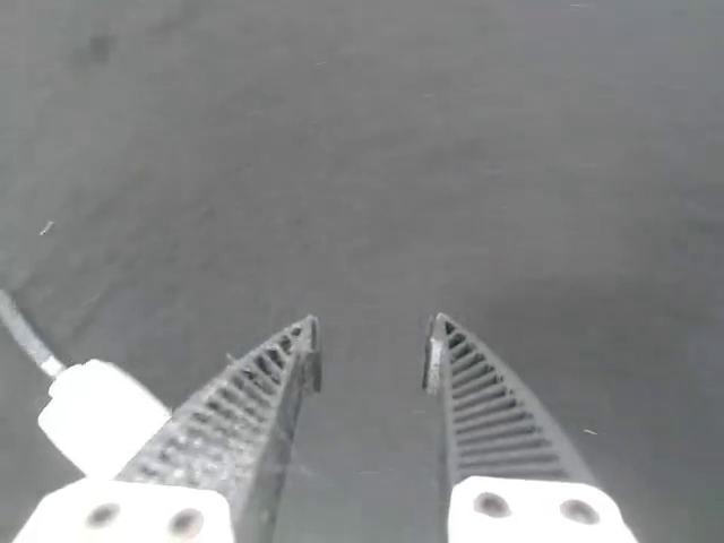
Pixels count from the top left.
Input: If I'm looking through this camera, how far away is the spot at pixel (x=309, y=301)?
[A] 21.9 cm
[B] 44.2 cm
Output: A
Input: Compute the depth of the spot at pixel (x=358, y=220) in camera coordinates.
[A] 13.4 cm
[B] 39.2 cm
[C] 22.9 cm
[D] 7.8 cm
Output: C
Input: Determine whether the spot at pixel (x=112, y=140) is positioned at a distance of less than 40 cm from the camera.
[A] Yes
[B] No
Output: A
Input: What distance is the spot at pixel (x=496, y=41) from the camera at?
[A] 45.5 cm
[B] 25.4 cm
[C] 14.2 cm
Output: B
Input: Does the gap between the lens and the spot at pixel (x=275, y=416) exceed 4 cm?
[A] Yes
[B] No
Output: A
